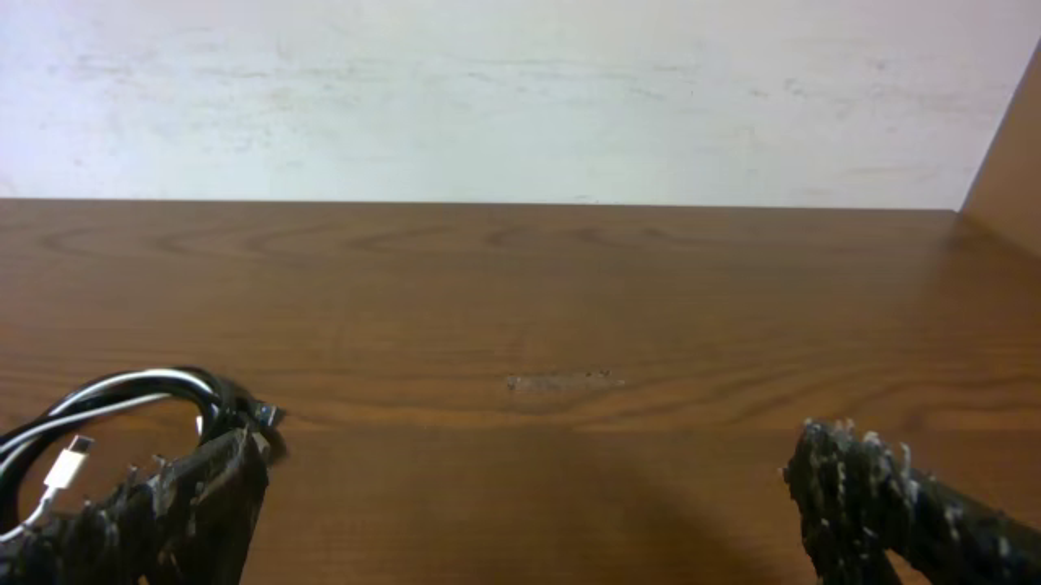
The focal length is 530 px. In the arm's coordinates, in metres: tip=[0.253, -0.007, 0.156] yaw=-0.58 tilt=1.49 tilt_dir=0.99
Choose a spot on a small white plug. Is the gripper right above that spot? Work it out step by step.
Small white plug: at (64, 473)
Spot straight below the gripper: below the picture
Gap right in the picture ≈ -0.213 m
Gap up in the picture ≈ 0.104 m
Picture right, in the arm's axes = (cos(yaw), sin(yaw)) = (cos(-0.58), sin(-0.58)) = (0.836, -0.548)
Picture up, in the arm's axes = (-sin(yaw), cos(yaw)) = (0.548, 0.836)
Move = gap right · picture right + gap up · picture up = -0.213 · (0.836, -0.548) + 0.104 · (0.548, 0.836) = (-0.121, 0.204) m
Goal = tip + move = (0.253, -0.007) + (-0.121, 0.204) = (0.132, 0.197) m
Length of the move = √((-0.121)² + 0.204²) = 0.237 m
Lined up (within 0.02 m)? 0.237 ≥ 0.02, so no
